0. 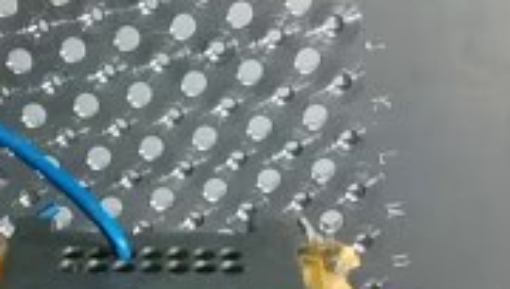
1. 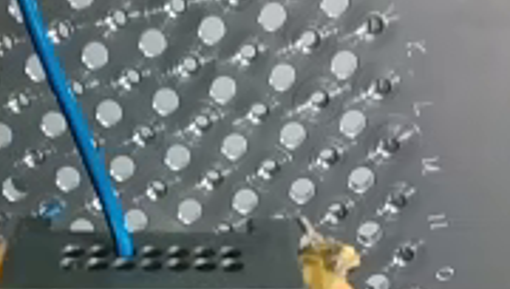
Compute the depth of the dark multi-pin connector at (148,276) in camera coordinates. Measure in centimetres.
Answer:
11.7
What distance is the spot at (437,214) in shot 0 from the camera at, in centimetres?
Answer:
32.1
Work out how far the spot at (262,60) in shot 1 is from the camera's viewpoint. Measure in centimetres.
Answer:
29.0
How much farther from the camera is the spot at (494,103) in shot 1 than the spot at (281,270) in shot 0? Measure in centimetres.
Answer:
17.4
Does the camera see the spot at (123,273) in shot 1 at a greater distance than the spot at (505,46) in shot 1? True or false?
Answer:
False
